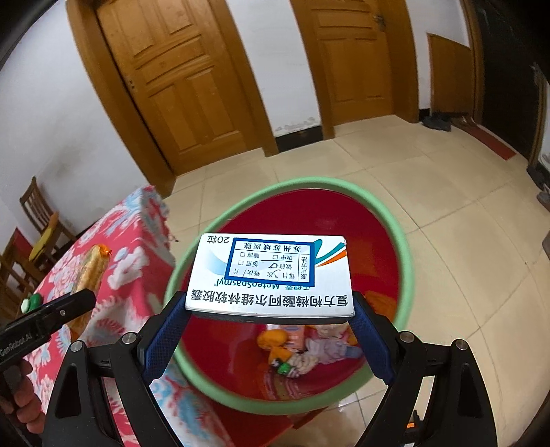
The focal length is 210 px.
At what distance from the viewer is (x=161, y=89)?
3.716 ft

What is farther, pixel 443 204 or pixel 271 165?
pixel 271 165

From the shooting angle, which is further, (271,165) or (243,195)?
(271,165)

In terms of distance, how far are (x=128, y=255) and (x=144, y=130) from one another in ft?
5.068

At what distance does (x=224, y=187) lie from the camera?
1.337 meters

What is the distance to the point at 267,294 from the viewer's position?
0.341 feet

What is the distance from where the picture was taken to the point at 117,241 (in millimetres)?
267

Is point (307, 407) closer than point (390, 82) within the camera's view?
Yes

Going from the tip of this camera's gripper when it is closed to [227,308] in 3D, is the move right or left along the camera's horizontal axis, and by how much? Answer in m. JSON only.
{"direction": "left", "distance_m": 0.022}

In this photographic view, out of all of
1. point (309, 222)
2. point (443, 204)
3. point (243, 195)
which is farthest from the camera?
point (243, 195)

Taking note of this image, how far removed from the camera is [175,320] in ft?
0.291

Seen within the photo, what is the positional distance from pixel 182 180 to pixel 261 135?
0.759 m

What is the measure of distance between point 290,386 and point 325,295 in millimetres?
260

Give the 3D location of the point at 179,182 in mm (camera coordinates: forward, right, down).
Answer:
(1616, -743, -442)

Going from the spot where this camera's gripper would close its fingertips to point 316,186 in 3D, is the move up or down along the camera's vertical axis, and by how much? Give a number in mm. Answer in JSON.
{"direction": "up", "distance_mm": 92}

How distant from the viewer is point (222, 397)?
124 millimetres

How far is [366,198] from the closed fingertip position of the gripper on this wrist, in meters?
0.130

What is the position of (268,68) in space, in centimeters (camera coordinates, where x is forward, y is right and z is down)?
(100.0, -0.7, -100.7)

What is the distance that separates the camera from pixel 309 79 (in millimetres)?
1081

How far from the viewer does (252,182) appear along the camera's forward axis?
1.282 m

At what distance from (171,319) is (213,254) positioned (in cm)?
4.6

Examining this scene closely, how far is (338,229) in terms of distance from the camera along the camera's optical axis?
0.862ft

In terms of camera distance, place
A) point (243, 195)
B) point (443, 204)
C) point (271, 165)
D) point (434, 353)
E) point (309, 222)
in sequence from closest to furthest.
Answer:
1. point (434, 353)
2. point (309, 222)
3. point (443, 204)
4. point (243, 195)
5. point (271, 165)

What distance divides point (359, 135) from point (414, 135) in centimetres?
46.1

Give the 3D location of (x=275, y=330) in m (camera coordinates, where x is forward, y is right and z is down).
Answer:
(0.330, 0.009, 0.159)

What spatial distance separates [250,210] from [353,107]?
5.634 ft

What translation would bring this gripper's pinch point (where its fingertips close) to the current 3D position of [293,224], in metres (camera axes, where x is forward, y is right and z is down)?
(0.160, 0.031, -0.052)
